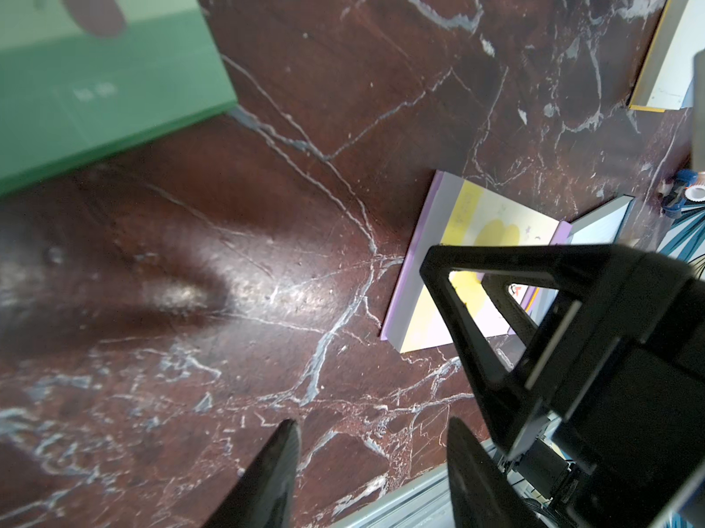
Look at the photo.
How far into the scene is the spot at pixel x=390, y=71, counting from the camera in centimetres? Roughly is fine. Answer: about 11 centimeters
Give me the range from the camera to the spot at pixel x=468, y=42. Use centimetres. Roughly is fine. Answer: about 12 centimeters
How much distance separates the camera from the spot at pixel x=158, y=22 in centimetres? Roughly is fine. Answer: about 6 centimeters
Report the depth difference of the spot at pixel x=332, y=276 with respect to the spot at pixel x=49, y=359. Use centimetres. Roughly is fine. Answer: about 4 centimeters
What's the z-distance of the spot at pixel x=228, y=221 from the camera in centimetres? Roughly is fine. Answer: about 10 centimeters
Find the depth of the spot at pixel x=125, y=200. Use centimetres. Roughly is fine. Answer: about 8 centimeters
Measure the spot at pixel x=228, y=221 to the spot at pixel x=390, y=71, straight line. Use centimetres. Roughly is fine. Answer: about 8 centimeters
